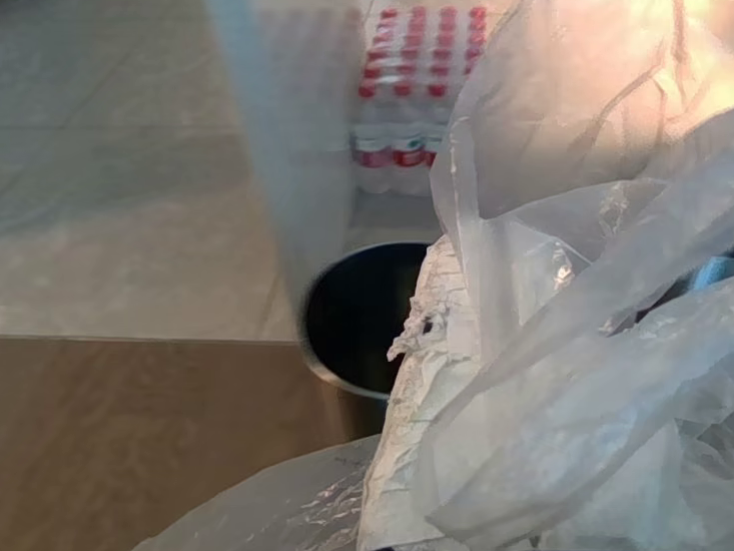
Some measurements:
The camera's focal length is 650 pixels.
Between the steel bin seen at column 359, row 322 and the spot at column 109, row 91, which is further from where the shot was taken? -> The spot at column 109, row 91
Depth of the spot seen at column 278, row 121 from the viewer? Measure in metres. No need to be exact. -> Approximately 0.8 m
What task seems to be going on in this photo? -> Crumpled plastic and white paper-like waste seem to be being thrown away in a bin.
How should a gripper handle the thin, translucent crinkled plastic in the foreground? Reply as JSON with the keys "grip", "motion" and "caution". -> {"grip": "pinch a gathered fold of the plastic", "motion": "lift slowly and smoothly", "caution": "avoid tearing it or snagging it on nearby objects"}
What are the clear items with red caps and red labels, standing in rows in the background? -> Plastic drink bottles
